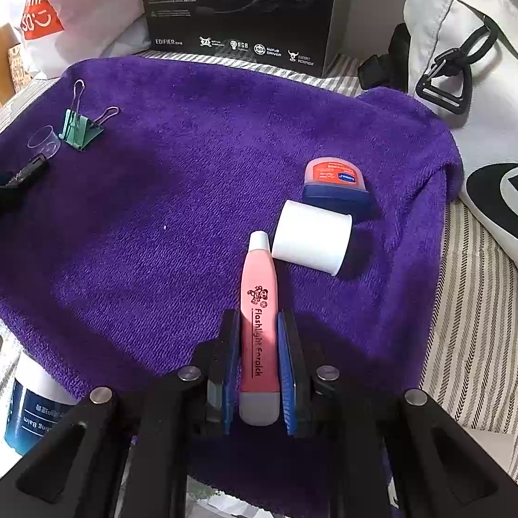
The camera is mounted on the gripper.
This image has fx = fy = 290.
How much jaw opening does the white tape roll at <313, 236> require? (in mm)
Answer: 31
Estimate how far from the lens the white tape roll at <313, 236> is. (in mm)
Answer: 119
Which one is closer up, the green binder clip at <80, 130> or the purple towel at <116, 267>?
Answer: purple towel
